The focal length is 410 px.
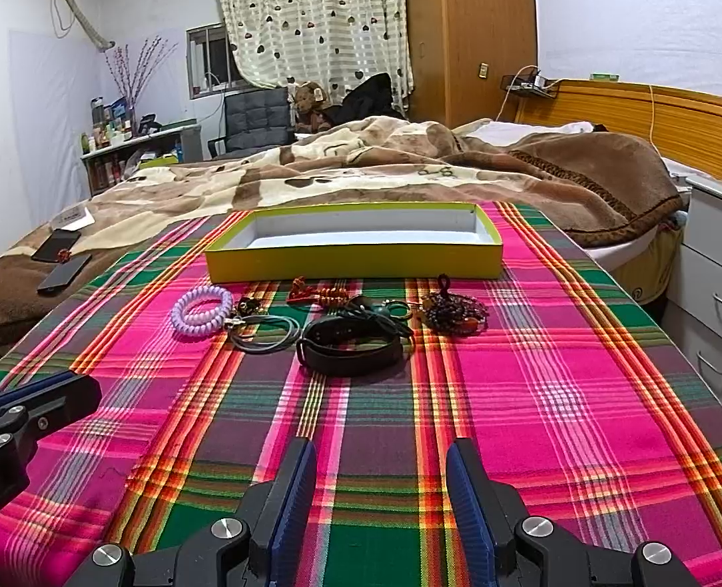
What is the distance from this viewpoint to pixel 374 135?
154.5 cm

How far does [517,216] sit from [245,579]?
22.31 inches

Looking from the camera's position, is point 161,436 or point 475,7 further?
point 475,7

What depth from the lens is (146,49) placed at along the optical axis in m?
2.273

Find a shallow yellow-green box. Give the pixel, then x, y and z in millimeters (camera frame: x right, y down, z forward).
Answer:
(354, 259), at (-6, -30, 366)

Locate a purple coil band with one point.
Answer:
[200, 311]

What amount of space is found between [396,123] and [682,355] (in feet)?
5.108

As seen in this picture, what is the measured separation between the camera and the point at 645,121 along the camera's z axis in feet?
3.757

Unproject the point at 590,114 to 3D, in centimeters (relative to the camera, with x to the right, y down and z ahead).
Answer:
(97.8, -81.7, 147.1)

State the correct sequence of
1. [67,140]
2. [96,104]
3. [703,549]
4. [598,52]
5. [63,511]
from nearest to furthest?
[703,549] → [63,511] → [598,52] → [67,140] → [96,104]

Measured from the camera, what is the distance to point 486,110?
6.675 feet

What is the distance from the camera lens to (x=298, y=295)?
0.342 m

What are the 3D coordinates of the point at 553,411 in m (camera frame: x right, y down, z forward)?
(0.108, 0.064, 0.205)

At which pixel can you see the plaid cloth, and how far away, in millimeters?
[548,400], 213 millimeters

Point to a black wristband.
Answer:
(352, 348)

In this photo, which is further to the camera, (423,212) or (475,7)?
(475,7)

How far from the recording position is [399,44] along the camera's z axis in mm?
2465

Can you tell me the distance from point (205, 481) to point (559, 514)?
167mm

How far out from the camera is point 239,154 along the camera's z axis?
2.316m

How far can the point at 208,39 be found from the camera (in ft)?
7.834

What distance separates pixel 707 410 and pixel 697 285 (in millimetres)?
747
